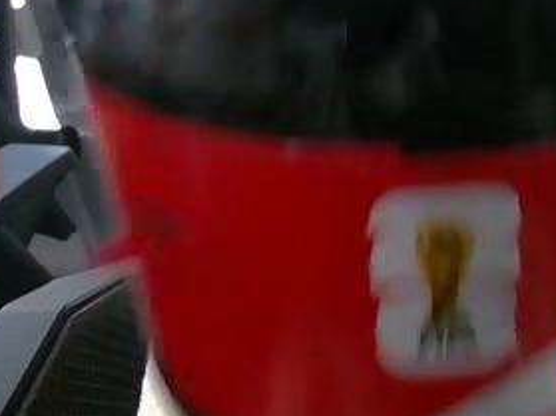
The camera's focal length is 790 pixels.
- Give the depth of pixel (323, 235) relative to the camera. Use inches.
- 2.3 in or so.
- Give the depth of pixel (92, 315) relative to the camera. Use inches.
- 3.1 in or so.
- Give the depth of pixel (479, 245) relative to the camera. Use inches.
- 2.3 in or so.
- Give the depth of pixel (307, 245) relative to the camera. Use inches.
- 2.4 in or so.
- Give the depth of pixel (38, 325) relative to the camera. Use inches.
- 3.0 in or so.
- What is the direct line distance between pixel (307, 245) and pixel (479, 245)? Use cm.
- It's about 1.3 cm.
